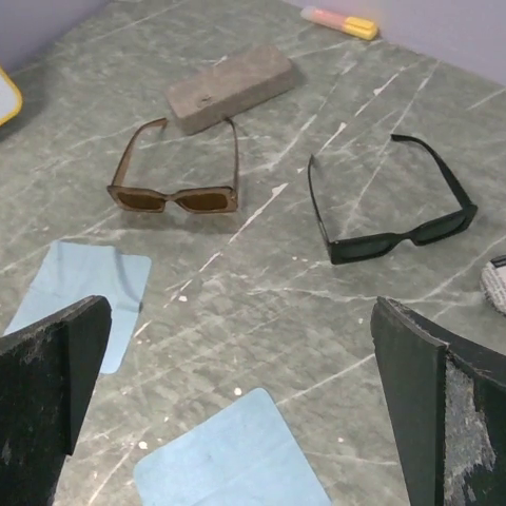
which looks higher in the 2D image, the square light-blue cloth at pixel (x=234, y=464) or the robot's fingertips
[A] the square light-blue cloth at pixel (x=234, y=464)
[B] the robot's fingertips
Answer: [B]
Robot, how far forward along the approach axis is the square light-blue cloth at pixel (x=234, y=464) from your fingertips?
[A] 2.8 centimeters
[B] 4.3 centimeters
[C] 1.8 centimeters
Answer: [A]
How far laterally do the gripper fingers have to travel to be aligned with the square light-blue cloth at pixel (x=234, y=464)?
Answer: 1.3 centimeters left.
